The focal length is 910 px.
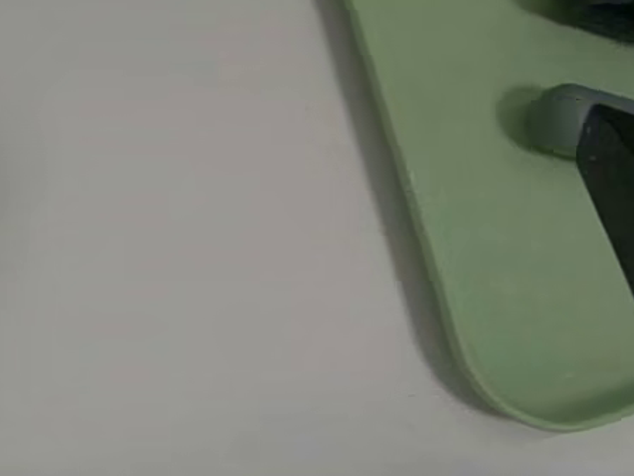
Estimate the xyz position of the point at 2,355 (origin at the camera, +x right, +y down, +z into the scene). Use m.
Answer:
(-0.097, 0.037, 0.273)

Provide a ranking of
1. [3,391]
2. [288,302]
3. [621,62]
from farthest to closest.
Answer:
[621,62] > [288,302] > [3,391]

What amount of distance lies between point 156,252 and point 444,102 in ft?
0.365

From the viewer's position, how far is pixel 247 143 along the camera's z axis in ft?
0.991

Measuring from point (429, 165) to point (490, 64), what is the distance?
0.044 m

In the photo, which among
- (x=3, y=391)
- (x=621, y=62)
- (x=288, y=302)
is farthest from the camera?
(x=621, y=62)

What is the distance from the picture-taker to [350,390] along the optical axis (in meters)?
0.300

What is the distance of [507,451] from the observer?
1.020 ft

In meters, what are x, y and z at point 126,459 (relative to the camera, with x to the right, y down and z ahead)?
(-0.059, 0.068, 0.279)

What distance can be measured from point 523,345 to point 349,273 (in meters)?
0.061

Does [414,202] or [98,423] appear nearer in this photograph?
[98,423]

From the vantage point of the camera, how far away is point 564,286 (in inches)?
12.65

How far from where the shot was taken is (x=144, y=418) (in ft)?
0.926

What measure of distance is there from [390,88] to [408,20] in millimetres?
26

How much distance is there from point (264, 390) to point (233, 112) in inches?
3.57

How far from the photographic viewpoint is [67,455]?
0.275 metres

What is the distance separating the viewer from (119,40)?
295mm

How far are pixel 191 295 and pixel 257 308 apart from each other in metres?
0.022

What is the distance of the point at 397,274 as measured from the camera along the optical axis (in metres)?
0.309

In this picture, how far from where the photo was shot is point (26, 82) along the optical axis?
285 millimetres

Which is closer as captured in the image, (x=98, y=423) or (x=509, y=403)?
(x=98, y=423)

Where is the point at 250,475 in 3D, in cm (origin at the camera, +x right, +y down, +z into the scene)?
(-2.2, 7.3, 28.9)
